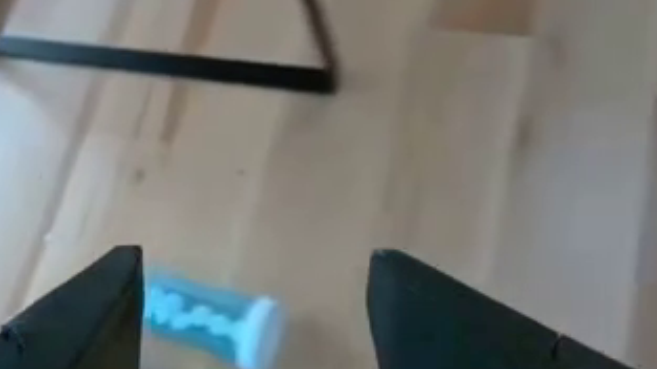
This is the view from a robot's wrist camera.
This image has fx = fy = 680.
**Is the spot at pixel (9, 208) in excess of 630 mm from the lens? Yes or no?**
no

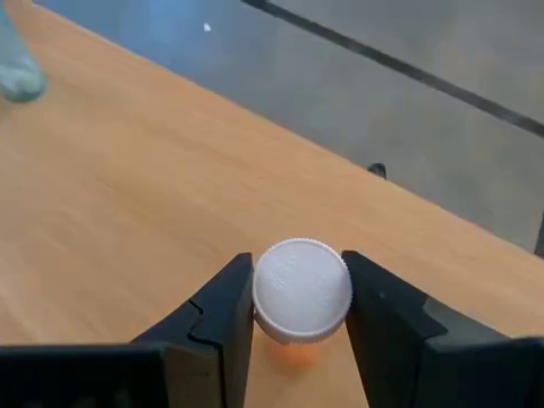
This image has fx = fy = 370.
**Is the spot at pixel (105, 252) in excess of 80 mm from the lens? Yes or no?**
yes

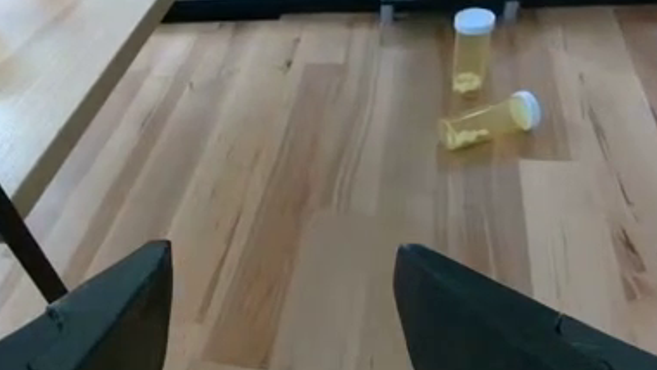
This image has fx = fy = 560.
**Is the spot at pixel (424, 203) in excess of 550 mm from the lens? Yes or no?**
no

